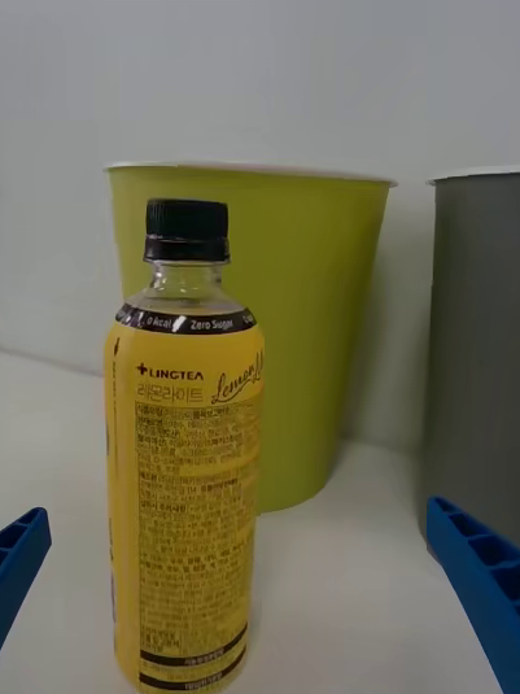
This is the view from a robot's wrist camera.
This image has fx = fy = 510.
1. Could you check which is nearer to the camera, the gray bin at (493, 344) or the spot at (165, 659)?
the spot at (165, 659)
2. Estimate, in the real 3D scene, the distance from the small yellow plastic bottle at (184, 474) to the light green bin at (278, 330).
152 millimeters
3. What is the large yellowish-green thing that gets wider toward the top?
It's a green bin.
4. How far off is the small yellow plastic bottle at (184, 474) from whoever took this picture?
178 millimeters
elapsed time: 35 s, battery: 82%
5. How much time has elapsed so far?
35 seconds
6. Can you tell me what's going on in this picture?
A yellow-labelled Lingtea drink bottle stands on a white surface in front of a green bin, with a gray bin to the right and blue gripper fingers at the edges.
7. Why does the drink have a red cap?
It doesn't; the cap is black.
